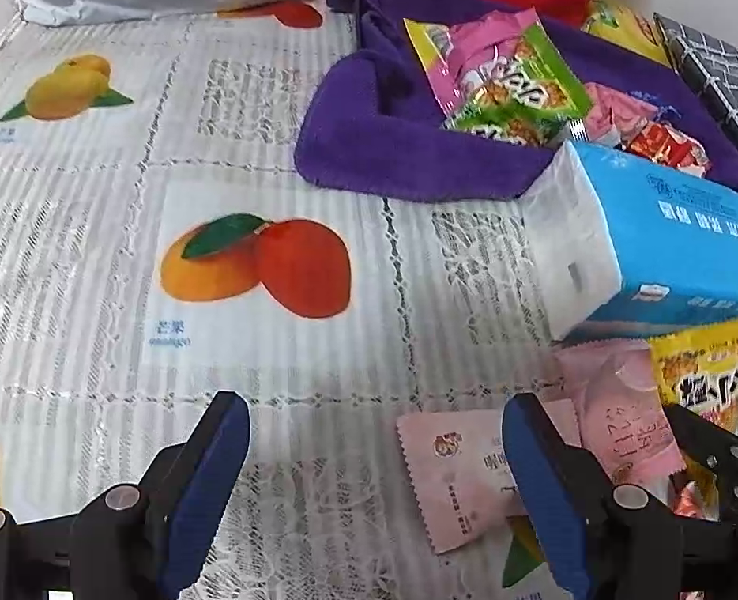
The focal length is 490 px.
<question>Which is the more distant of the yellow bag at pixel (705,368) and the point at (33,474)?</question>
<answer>The yellow bag at pixel (705,368)</answer>
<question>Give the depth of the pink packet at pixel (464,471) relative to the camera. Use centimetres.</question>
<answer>16.3 cm</answer>
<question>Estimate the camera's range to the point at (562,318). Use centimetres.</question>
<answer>21.2 cm</answer>
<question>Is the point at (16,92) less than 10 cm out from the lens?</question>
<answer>Nope</answer>
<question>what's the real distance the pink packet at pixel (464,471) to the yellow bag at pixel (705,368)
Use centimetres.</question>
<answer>12.2 cm</answer>
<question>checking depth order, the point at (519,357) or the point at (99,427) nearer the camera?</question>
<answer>The point at (99,427)</answer>
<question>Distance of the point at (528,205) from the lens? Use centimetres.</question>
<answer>25.3 cm</answer>
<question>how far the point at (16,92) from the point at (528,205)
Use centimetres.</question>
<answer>32.3 cm</answer>
